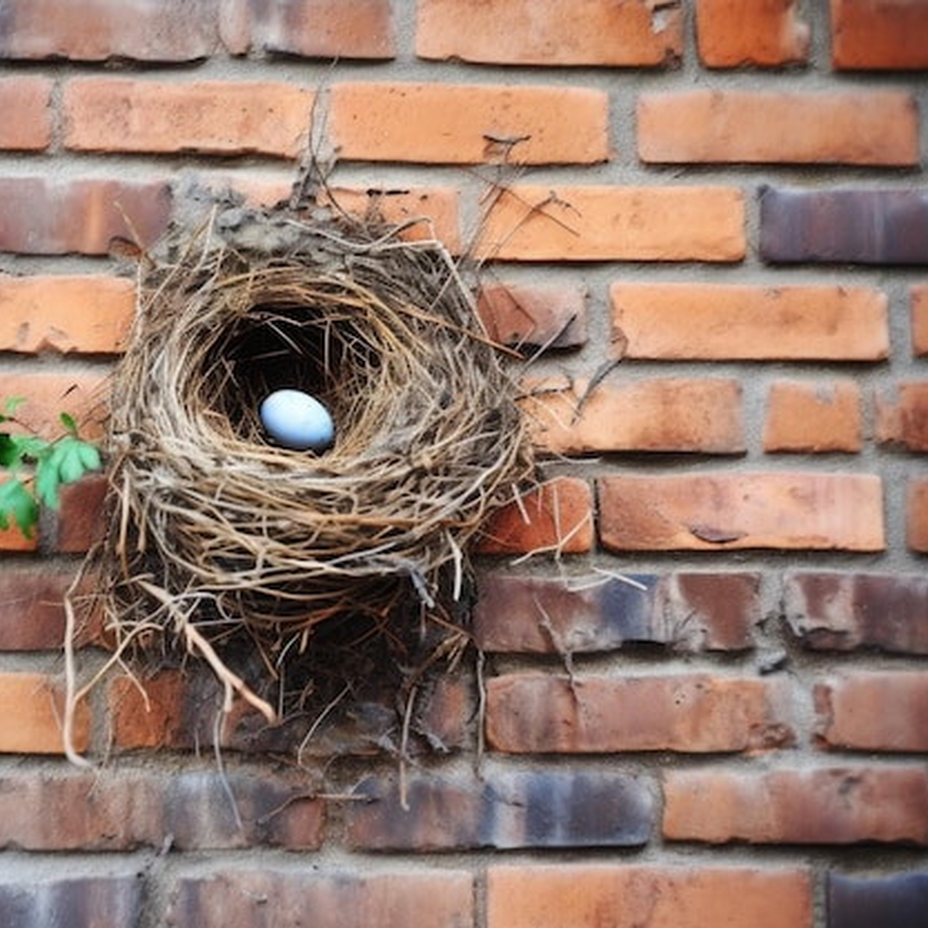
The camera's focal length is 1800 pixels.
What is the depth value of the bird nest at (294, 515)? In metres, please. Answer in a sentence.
From where the picture was taken, the bird nest at (294, 515) is about 1.021 metres away.
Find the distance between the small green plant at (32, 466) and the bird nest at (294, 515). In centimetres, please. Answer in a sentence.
The bird nest at (294, 515) lies at a distance from the small green plant at (32, 466) of about 18.8 centimetres.
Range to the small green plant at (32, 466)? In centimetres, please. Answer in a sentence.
Relative to the camera, the small green plant at (32, 466) sits at a depth of 111.2 centimetres.
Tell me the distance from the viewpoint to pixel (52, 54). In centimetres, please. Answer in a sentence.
Seen from the camera, pixel (52, 54) lies at a depth of 114.0 centimetres.
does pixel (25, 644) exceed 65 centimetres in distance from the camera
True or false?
true
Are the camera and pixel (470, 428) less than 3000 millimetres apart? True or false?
true
